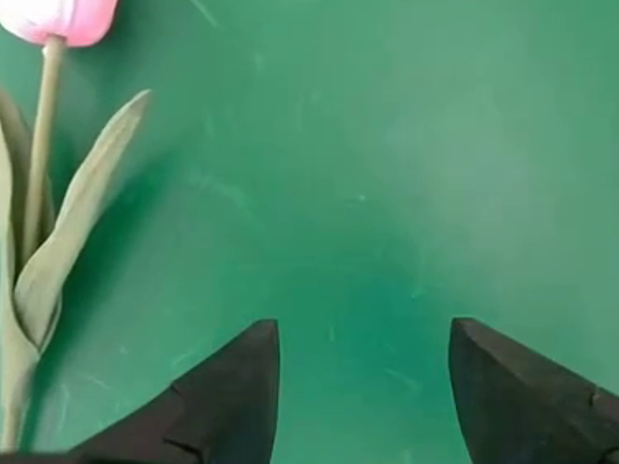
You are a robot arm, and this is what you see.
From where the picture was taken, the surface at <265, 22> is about 16.2 centimeters away.
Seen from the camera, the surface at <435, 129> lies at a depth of 15.4 centimeters.
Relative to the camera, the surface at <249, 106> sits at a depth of 16.2 centimeters.
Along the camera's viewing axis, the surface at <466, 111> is 15.3 centimeters out.
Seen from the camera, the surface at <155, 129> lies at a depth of 16.5 centimeters.
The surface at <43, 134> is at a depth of 15.5 centimeters.
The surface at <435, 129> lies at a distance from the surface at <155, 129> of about 8.5 centimeters.
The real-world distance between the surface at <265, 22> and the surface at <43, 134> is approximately 7.3 centimeters.
